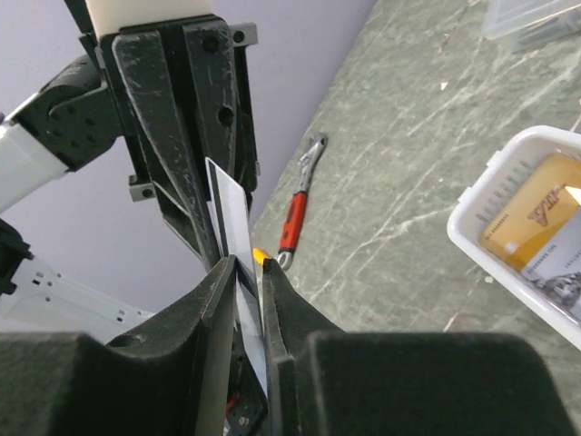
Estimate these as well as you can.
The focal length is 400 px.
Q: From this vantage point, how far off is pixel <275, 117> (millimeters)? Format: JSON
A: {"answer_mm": 790}
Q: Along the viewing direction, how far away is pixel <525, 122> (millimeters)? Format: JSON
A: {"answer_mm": 365}
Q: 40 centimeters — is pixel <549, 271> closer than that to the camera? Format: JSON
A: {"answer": true}
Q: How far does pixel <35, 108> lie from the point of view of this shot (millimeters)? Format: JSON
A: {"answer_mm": 263}
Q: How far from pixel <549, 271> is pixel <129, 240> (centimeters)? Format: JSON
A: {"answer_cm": 69.2}
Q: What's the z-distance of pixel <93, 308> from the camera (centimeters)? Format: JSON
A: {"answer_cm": 45.5}
